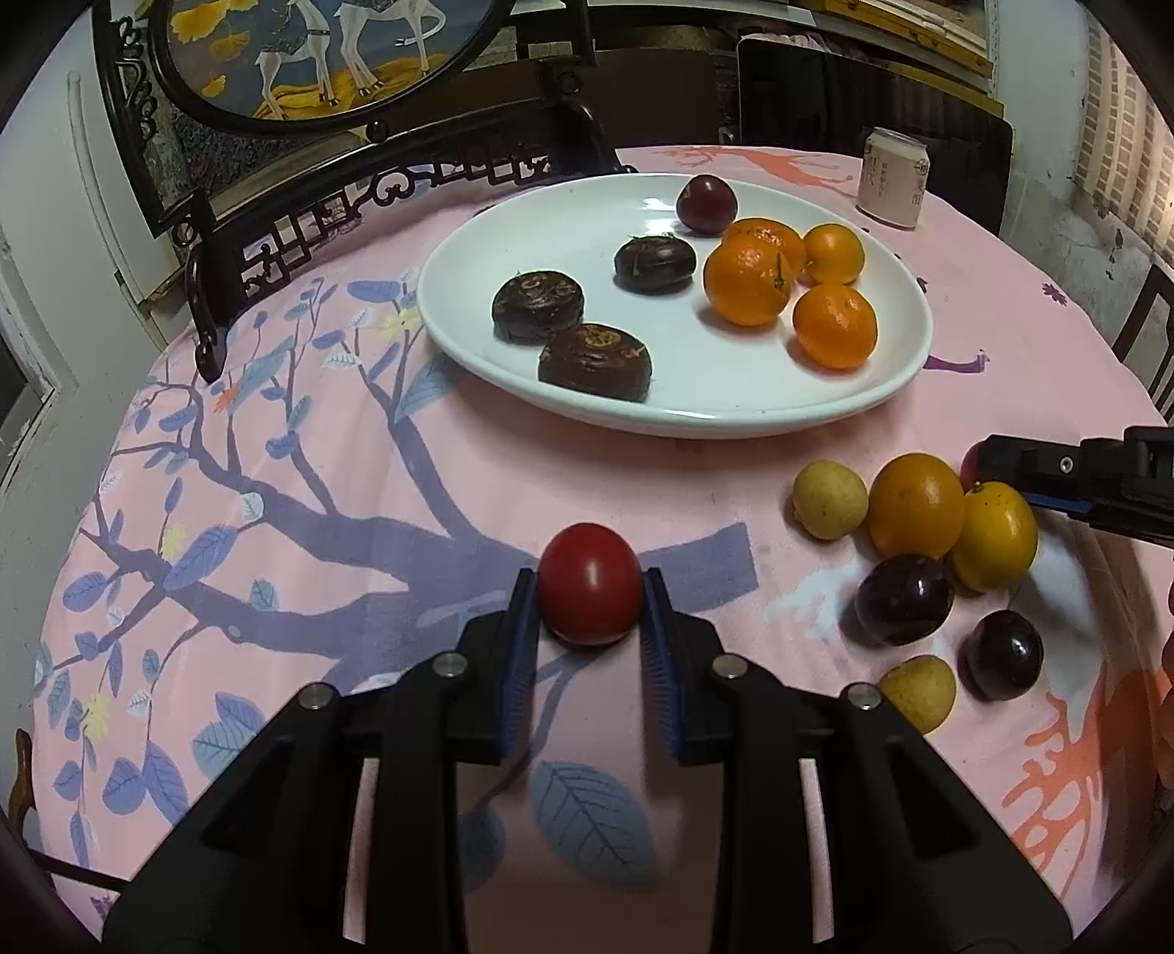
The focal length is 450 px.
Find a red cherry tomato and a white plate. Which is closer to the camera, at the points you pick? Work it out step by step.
Red cherry tomato: pixel (588, 574), depth ~ 10.8 cm
White plate: pixel (723, 379), depth ~ 17.4 cm
Compare the depths: 10.8 < 17.4
Closer: red cherry tomato
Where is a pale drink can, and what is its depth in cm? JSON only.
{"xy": [894, 170], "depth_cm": 26.0}
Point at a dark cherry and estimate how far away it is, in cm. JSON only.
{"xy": [907, 594], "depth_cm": 9.6}
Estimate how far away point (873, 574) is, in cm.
10.6
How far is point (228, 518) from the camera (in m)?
0.16
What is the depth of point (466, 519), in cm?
14.9
